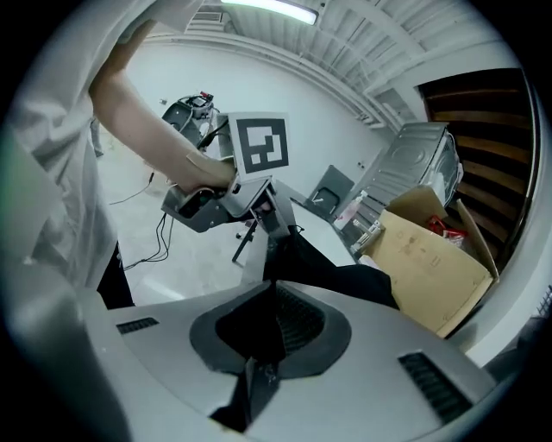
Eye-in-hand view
Operator: What's the depth to the spot at 261,122 (cm)?
Robot: roughly 10.5 cm
Operator: The spot at 256,178 is how far from the camera (cm)?
Robot: roughly 12.1 cm
Operator: How far back from the lens is the spot at 333,142 (cm)?
Robot: roughly 201.7 cm
Operator: Depth of the spot at 166,280 from the viewer (cm)?
Robot: roughly 69.9 cm
Operator: Is it more than 21 cm from the camera to the spot at 255,183? Reply YES or NO.
Robot: NO
Operator: Which is nearer in depth, the spot at 354,181 or the spot at 384,190?
Robot: the spot at 384,190
Operator: Based on this photo, what's the distance between the spot at 261,122 and the spot at 166,280 (cm)?
Robot: roughly 109.2 cm
